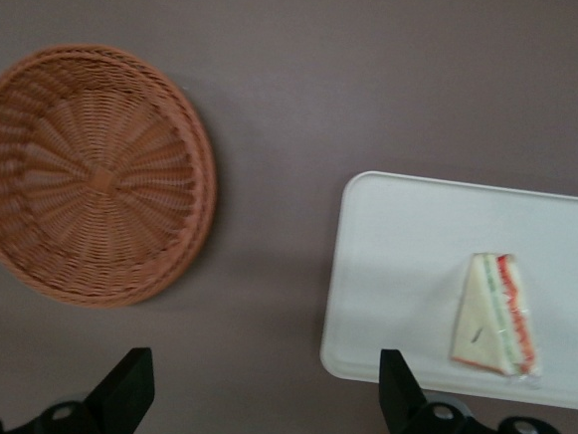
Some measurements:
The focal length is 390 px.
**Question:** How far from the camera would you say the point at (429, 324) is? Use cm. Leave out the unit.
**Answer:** 48.3

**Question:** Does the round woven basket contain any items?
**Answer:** No, the round woven basket is empty.

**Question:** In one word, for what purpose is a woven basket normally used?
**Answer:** Storage

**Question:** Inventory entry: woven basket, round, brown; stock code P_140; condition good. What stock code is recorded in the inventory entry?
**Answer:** The recorded stock code is P_140.

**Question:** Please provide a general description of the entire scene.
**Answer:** A round, brown woven basket rests on a plain grey surface at the left, and a white rectangular tray lies at the right. A wedge-shaped item resembling a wrapped sandwich, with red and green layers, is on the tray. Two black gripper fingers are visible along the lower edge.

